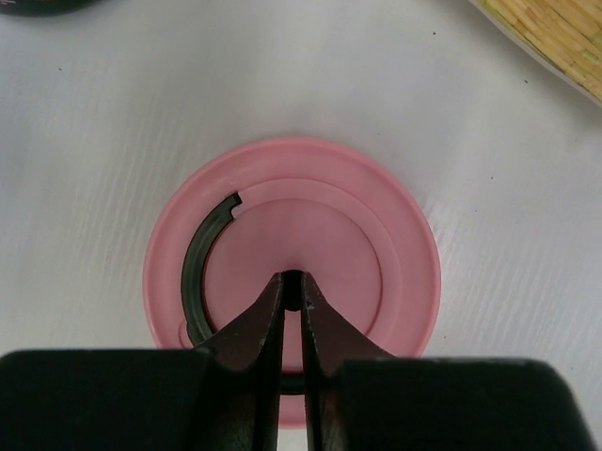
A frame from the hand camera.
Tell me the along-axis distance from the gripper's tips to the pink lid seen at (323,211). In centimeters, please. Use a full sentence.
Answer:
Along the tool axis, the pink lid seen at (323,211) sits beyond the tool tip by 3.0 cm.
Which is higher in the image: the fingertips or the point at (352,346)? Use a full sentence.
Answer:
The fingertips are higher in the image.
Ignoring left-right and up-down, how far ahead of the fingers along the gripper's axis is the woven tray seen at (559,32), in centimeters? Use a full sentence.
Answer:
In the gripper's forward direction, the gap from the tips to the woven tray seen at (559,32) measures 6.2 cm.
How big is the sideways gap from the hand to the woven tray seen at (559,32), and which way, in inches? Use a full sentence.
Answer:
The left/right gap between the gripper fingers and the woven tray seen at (559,32) measures 3.9 in right.
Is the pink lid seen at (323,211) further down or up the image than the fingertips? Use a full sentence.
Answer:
The pink lid seen at (323,211) is further up in the image.
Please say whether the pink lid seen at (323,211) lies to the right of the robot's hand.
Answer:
yes
